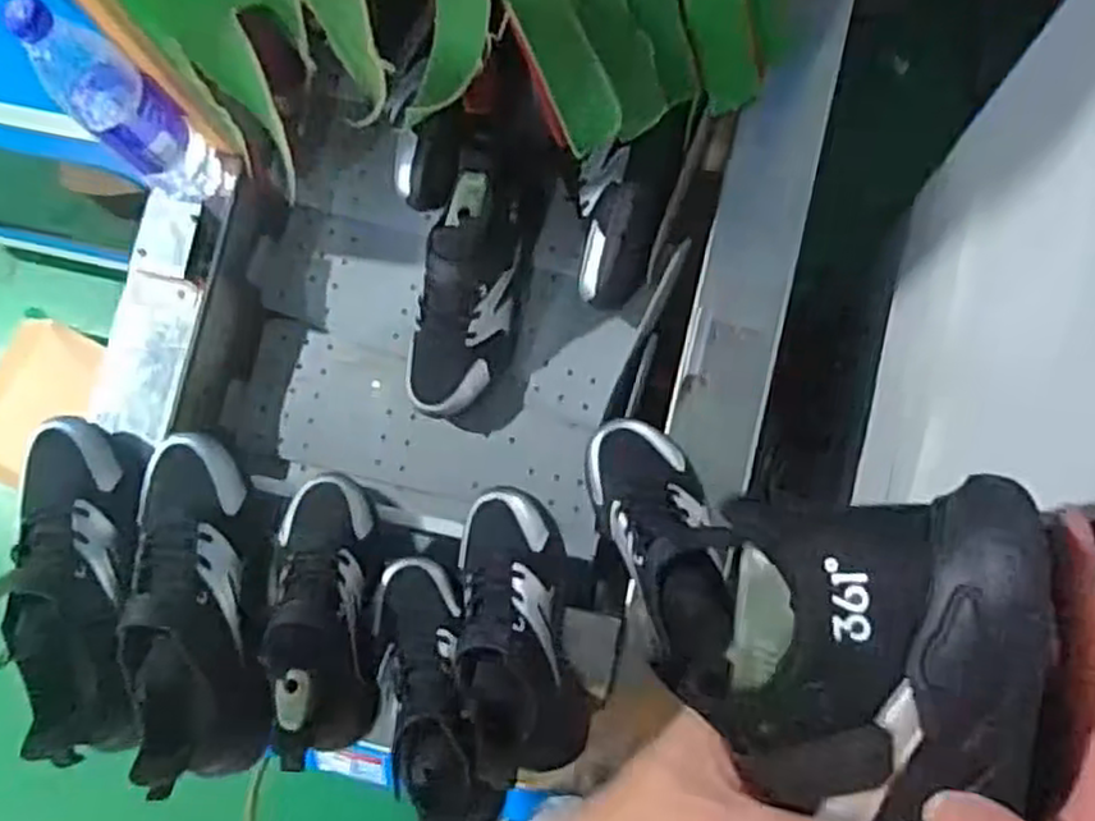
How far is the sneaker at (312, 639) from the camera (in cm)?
72.0
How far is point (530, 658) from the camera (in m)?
0.655
